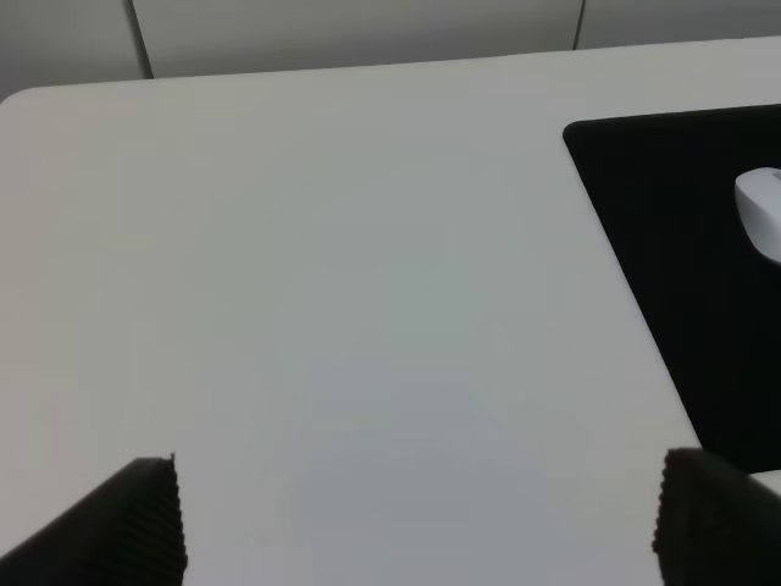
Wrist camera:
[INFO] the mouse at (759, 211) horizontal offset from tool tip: Right: 230 mm.
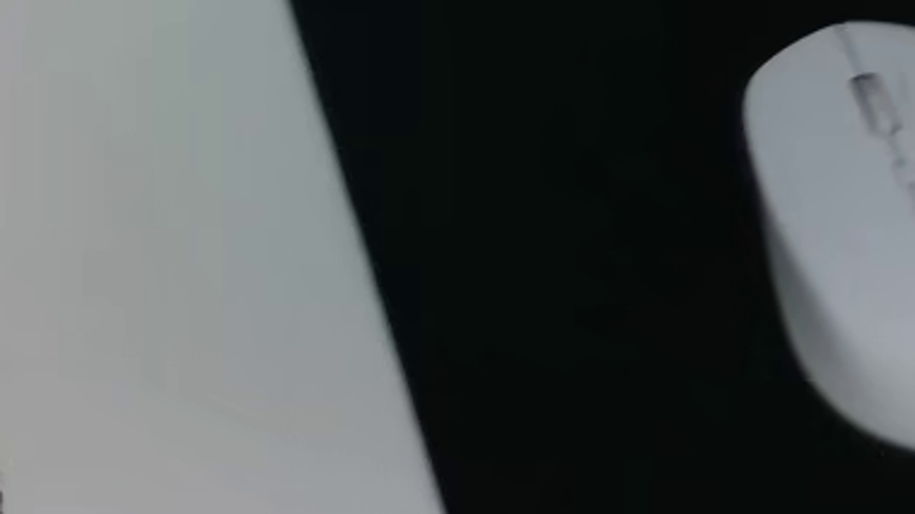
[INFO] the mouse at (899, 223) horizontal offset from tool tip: Right: 95 mm.
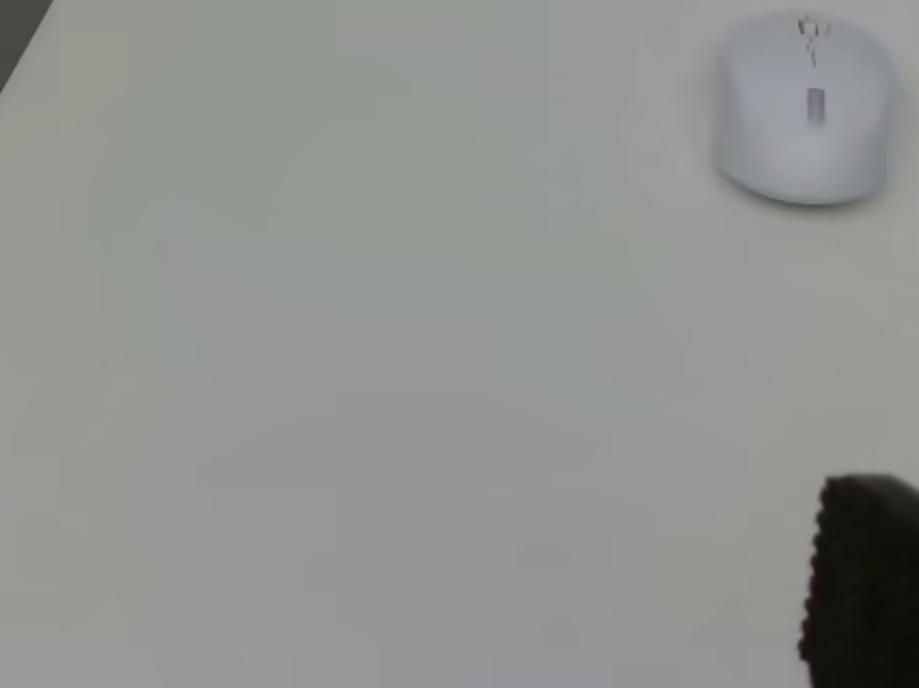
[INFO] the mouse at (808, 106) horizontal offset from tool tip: Right: 153 mm.
